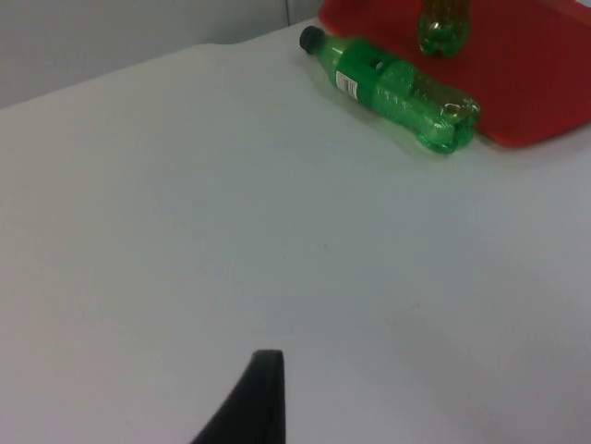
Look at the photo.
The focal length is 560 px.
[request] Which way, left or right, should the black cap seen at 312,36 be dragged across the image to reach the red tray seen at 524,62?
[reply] Right
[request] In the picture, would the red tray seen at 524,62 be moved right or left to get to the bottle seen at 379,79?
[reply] Left
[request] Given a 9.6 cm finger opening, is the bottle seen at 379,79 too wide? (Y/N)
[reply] N
